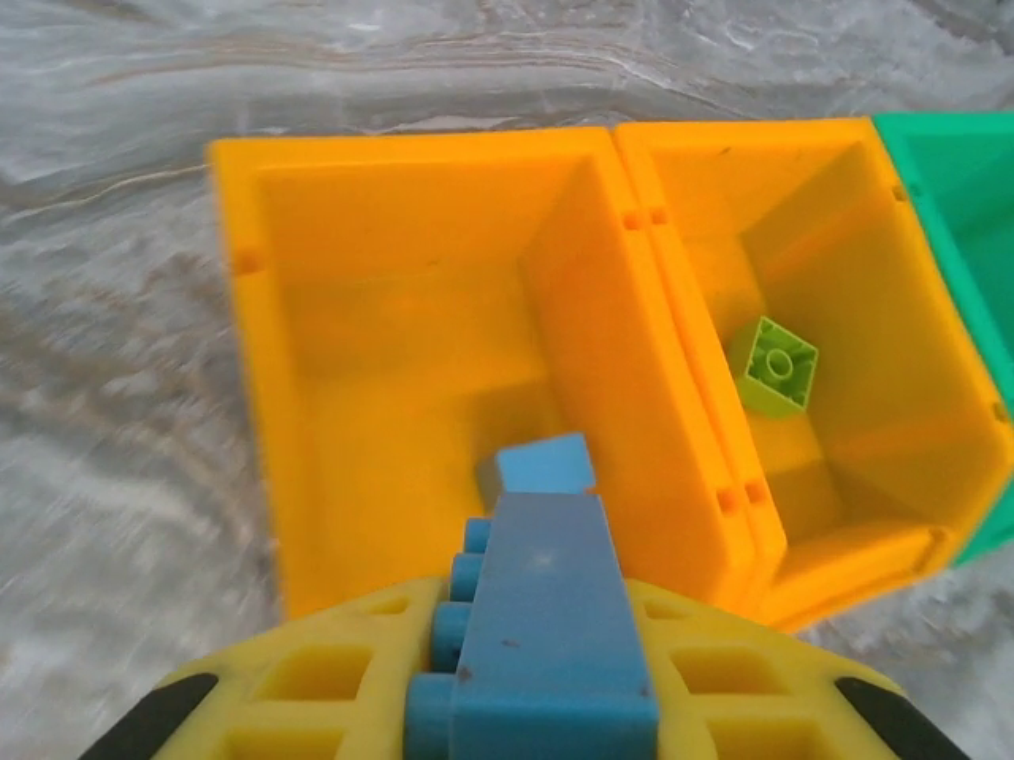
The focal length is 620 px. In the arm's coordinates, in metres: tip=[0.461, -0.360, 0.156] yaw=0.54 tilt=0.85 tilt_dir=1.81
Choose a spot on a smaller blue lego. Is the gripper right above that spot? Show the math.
Smaller blue lego: at (536, 467)
Spot straight below the gripper: (523, 614)
Gap right in the image ≈ 0.036 m
Gap up in the image ≈ 0.045 m
Image right, in the arm's axes = (cos(yaw), sin(yaw)) = (cos(0.54), sin(0.54)) = (0.858, 0.514)
Image up, in the arm's axes = (-sin(yaw), cos(yaw)) = (-0.514, 0.858)
Move = gap right · image right + gap up · image up = 0.036 · (0.858, 0.514) + 0.045 · (-0.514, 0.858) = (0.008, 0.057) m
New position = tip + move = (0.461, -0.360) + (0.008, 0.057) = (0.469, -0.303) m
Length of the move = √(0.008² + 0.057²) = 0.058 m
Lined up (within 0.02 m)? 0.058 ≥ 0.02, so no
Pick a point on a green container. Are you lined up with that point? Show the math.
Green container: at (951, 143)
Spot straight below the gripper: (523, 614)
Gap right in the image ≈ 0.212 m
Gap up in the image ≈ 0.189 m
Image right, in the arm's axes = (cos(yaw), sin(yaw)) = (cos(0.54), sin(0.54)) = (0.858, 0.514)
Image up, in the arm's axes = (-sin(yaw), cos(yaw)) = (-0.514, 0.858)
Move = gap right · image right + gap up · image up = 0.212 · (0.858, 0.514) + 0.189 · (-0.514, 0.858) = (0.085, 0.271) m
New position = tip + move = (0.461, -0.360) + (0.085, 0.271) = (0.546, -0.089) m
Length of the move = √(0.085² + 0.271²) = 0.284 m
Lined up (within 0.02 m)? 0.284 ≥ 0.02, so no
